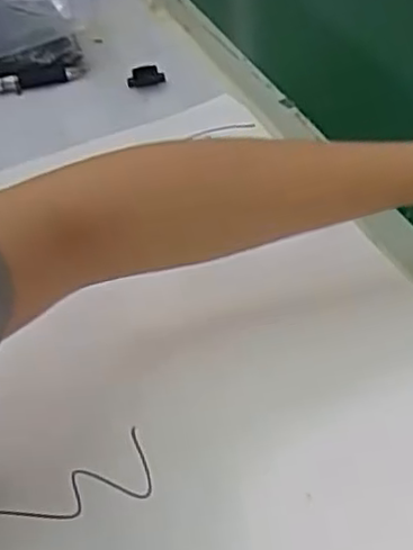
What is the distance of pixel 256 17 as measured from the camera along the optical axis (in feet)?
3.678

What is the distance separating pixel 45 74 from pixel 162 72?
9.7 cm

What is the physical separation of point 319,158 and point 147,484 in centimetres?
17.6

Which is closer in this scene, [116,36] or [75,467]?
[75,467]

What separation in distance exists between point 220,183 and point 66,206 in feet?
0.237

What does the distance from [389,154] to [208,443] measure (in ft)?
0.549

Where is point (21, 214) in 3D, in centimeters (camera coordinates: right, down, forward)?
(-7.9, -2.5, 32.6)

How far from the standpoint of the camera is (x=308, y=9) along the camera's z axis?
1.082 metres

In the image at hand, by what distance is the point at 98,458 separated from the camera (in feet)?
1.142

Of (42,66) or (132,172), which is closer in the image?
(132,172)

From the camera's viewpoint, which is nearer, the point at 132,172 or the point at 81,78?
the point at 132,172

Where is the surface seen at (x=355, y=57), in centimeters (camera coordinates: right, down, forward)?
(22.9, -33.1, 112.2)

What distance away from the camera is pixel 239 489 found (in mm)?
335

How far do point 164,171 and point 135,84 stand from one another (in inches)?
11.04

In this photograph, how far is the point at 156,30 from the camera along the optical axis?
26.30 inches

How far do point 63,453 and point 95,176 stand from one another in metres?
0.131

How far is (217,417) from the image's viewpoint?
35.7 cm

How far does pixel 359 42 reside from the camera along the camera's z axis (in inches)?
43.32

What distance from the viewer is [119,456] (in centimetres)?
34.8

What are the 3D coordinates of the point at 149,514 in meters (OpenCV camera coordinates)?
(-0.026, 0.110, 0.329)

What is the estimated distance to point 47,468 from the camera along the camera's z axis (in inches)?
13.53
